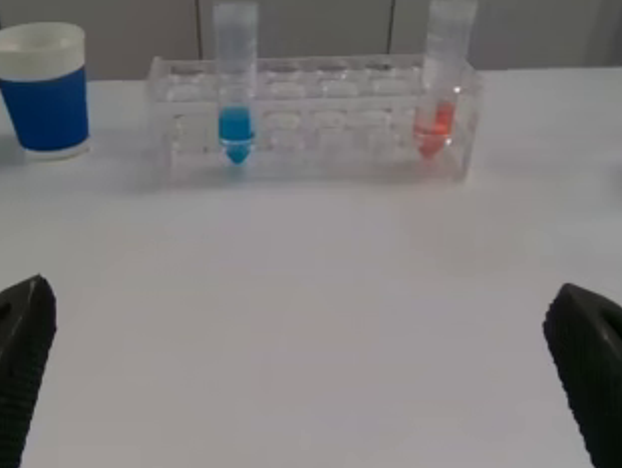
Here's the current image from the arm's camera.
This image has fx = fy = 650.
check: width of the blue-banded white cup @ [35, 49] < 100 millimeters?
Answer: yes
Guess how far the blue-banded white cup @ [35, 49] is from the lens. (in millimeters) No need to be exact. Leave out the unit.
Answer: 477
The blue-banded white cup @ [35, 49], length end to end, in millimeters? No need to be exact. Leave out the unit.
Answer: 105
